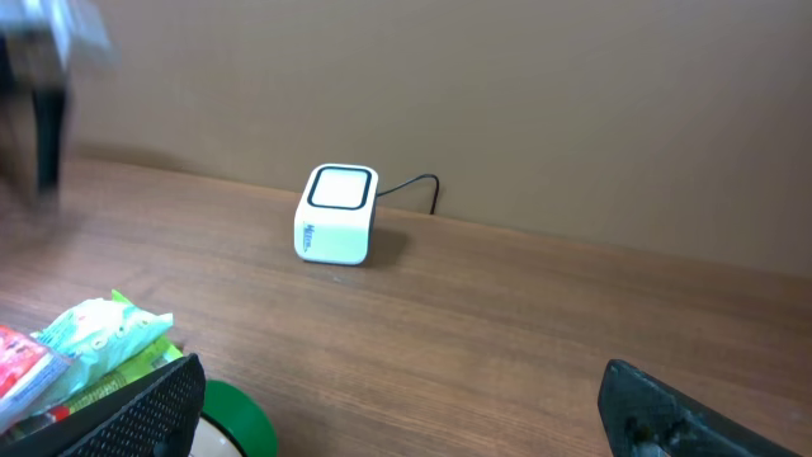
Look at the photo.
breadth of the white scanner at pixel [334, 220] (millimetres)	92
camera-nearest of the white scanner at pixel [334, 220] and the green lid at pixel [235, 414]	green lid
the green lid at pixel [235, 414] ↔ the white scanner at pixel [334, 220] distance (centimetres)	27.5
